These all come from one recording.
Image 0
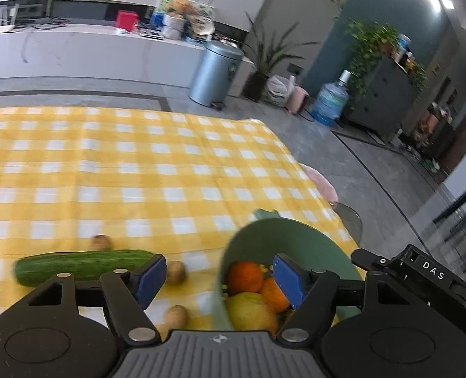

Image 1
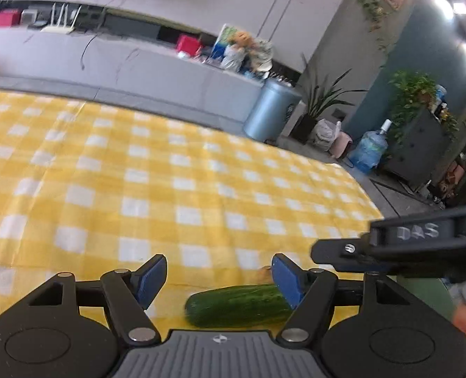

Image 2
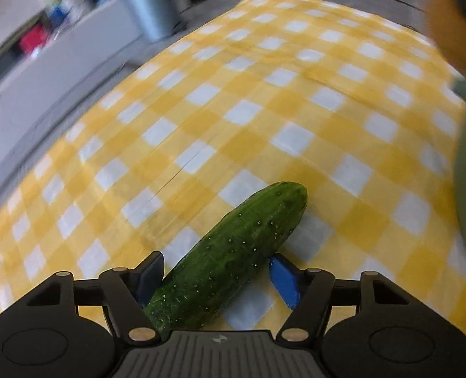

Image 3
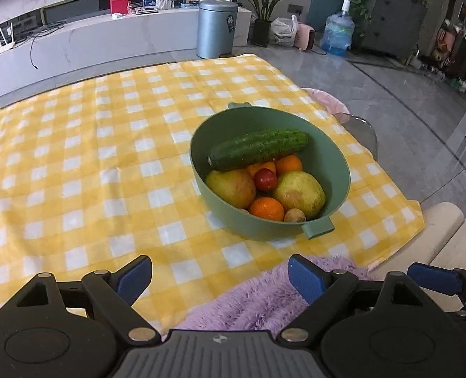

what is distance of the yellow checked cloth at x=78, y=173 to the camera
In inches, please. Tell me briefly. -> Depth: 13.2 inches.
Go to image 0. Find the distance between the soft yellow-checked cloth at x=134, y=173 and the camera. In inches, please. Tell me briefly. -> Somewhere near 14.8 inches.
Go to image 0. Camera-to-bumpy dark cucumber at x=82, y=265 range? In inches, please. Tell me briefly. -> Depth: 8.3 inches.
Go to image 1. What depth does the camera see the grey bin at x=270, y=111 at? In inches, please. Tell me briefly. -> Maybe 61.8 inches.
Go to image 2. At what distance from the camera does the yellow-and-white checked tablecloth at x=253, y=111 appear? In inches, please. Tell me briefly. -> Depth: 9.3 inches.
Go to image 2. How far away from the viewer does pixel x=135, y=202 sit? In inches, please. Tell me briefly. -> I'd estimate 8.3 inches.
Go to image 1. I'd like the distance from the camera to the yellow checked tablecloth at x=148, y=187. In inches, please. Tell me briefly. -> The depth is 12.4 inches.
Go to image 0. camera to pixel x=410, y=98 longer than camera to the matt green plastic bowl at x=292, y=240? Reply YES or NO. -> YES
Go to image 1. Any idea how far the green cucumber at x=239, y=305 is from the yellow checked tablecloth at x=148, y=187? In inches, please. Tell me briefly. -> Roughly 7.3 inches in a straight line.
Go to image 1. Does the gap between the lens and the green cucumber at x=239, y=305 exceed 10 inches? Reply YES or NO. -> NO
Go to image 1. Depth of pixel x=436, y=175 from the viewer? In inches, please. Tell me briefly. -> Roughly 137.0 inches.
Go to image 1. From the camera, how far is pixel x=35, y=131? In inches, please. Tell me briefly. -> It's 11.6 inches away.
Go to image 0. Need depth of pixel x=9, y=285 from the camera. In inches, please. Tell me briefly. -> Close to 7.2 inches.
